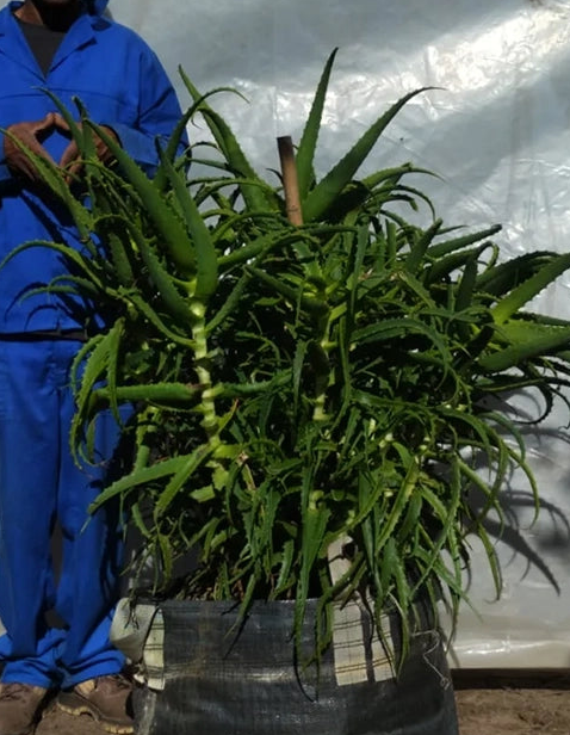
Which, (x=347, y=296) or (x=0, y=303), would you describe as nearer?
(x=347, y=296)

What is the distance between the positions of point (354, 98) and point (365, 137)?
30.1 inches

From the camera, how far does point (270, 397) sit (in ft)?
7.81

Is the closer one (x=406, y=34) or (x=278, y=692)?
(x=278, y=692)

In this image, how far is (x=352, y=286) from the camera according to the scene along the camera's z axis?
7.63 ft

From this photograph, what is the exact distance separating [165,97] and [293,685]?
1333 mm

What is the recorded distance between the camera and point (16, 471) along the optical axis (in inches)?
117

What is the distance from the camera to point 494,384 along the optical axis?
2.63 metres

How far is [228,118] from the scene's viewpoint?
3287mm

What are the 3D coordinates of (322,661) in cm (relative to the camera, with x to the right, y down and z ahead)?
(7, 52, 248)

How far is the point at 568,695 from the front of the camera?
3316mm

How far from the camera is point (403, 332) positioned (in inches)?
92.1

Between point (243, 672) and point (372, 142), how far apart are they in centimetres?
98

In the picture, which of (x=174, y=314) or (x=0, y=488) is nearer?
(x=174, y=314)

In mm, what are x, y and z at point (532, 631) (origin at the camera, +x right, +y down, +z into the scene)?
(586, 626, 3302)

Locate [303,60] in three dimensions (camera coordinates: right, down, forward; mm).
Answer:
(43, -720, 3253)

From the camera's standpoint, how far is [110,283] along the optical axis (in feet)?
8.68

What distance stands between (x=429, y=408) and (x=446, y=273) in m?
0.29

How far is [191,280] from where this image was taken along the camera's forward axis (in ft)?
8.00

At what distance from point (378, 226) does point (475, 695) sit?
1.26m

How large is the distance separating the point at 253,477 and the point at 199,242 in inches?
16.8
